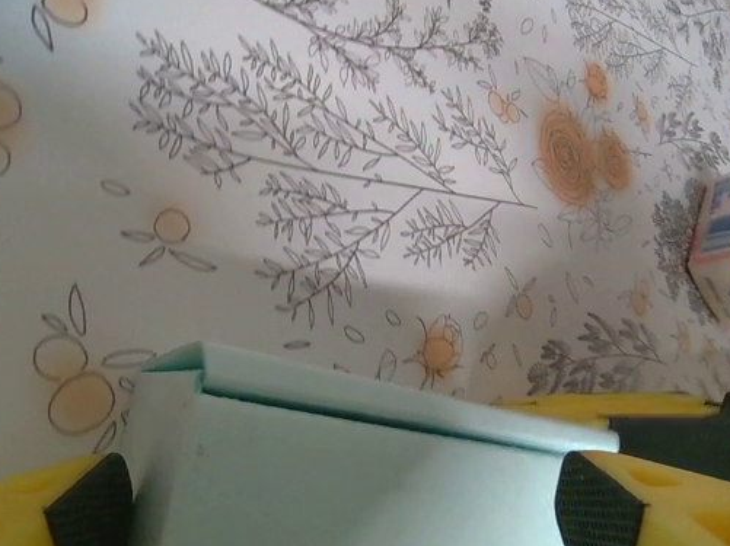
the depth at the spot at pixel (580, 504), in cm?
8.8 centimetres
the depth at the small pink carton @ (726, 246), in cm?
29.5 centimetres
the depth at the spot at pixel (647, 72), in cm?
31.8 centimetres
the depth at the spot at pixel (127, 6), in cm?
12.8 centimetres
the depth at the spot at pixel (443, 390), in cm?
17.6 centimetres
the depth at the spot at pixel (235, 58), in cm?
14.5 centimetres
